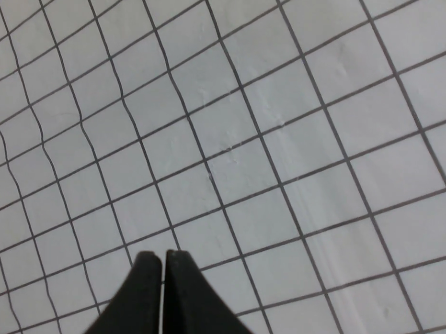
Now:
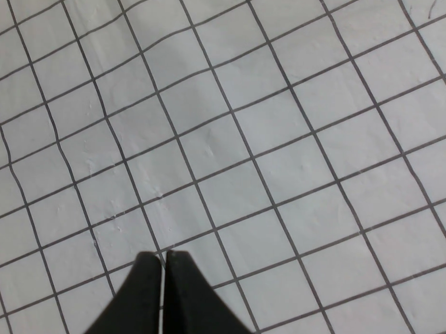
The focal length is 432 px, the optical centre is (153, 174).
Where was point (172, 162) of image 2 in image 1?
[296, 85]
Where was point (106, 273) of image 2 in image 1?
[222, 207]
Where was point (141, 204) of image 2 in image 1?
[260, 134]
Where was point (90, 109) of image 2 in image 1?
[203, 32]
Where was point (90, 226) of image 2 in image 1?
[205, 159]
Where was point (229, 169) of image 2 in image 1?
[366, 89]
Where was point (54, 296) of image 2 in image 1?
[170, 228]
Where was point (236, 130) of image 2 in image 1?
[376, 43]
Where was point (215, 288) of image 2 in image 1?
[346, 223]
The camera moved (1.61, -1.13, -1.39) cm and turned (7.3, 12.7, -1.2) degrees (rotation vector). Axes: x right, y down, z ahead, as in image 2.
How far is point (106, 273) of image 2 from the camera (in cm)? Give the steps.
Match in image 1: (222, 207)
Lens distortion: small
Without the rotation = (222, 207) rotated by (-7.3, -12.7, 1.2) degrees = (125, 263)
Parallax in x = 125 − 106 = 19 px
Pixels from centre = 125 − 153 = -28 px
Depth = (focal length × move right − pixels from centre × move ahead) ÷ parallax = (432 × 1.61 − (-28) × (-1.39)) ÷ 19 = (695.52 − 38.92) ÷ 19 = 656.6 ÷ 19 = 34.6 cm
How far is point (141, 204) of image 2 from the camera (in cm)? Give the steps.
Match in image 1: (260, 134)
Lens distortion: small
Without the rotation = (260, 134) rotated by (-7.3, -12.7, 1.2) degrees = (162, 191)
Parallax in x = 162 − 141 = 21 px
Pixels from centre = 162 − 153 = 9 px
Depth = (focal length × move right − pixels from centre × move ahead) ÷ parallax = (432 × 1.61 − 9 × (-1.39)) ÷ 21 = (695.52 − (-12.51)) ÷ 21 = 708.03 ÷ 21 = 33.7 cm
